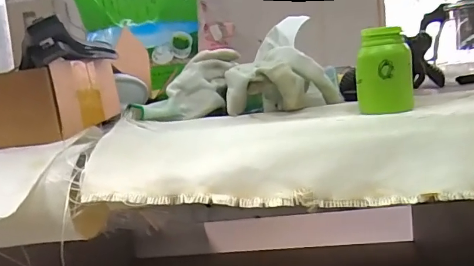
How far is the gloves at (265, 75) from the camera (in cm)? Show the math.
Opposite edges: (128, 108), (329, 77)
Actual size ≈ 24.1 cm
Size in the image = √((329 − 128)² + (108 − 77)²) = 203 px
Focal length ≈ 440 px
Depth = focal length × actual size / size in the image = 440 × 24.1 / 203 = 52.2 cm
